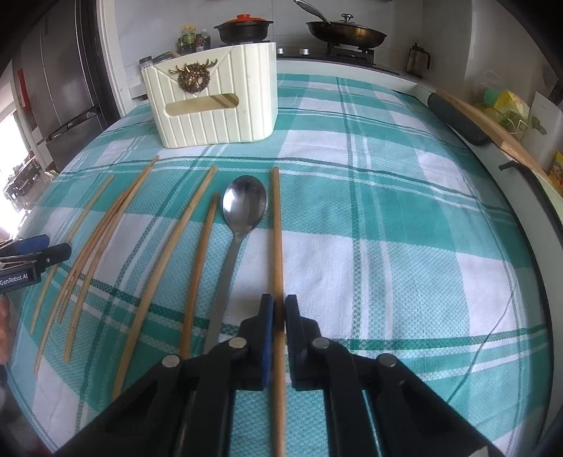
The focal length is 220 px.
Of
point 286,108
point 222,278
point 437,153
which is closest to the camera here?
point 222,278

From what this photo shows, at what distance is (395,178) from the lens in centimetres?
20.1

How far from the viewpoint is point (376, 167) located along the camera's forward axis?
21.3cm

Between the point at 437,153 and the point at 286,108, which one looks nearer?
the point at 437,153

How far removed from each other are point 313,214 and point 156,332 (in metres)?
0.15

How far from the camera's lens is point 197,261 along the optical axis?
145mm

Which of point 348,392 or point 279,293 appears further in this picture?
point 279,293

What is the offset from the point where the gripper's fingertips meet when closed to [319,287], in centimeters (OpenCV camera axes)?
(2.6, -0.8, 0.6)

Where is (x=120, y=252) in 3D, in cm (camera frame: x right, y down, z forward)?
(-13.7, 0.8, 15.2)

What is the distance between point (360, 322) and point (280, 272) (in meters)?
0.06

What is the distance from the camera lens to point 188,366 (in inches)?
2.61

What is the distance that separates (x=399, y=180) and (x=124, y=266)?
0.28m

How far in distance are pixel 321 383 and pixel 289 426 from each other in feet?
0.17

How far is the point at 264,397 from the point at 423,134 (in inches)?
16.69

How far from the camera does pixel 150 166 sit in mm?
229

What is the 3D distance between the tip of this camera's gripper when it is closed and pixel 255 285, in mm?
19

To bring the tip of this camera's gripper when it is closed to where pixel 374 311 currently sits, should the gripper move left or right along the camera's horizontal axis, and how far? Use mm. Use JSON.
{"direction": "right", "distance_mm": 60}

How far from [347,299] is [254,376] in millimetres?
83

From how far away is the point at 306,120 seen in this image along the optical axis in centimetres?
28.7

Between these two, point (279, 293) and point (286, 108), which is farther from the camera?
point (286, 108)

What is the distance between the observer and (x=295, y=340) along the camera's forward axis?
8.1 centimetres

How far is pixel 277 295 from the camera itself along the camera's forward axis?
0.427ft

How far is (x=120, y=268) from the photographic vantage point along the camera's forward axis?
0.14 meters

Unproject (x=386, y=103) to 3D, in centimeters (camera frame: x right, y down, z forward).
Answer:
(24.9, -32.0, 37.4)

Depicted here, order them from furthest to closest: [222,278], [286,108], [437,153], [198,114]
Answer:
[286,108]
[437,153]
[198,114]
[222,278]

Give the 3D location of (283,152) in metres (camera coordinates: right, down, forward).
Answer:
(0.006, -0.102, 0.228)

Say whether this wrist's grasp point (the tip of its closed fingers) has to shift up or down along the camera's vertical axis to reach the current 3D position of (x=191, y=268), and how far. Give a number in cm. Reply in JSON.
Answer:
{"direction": "up", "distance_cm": 1.8}
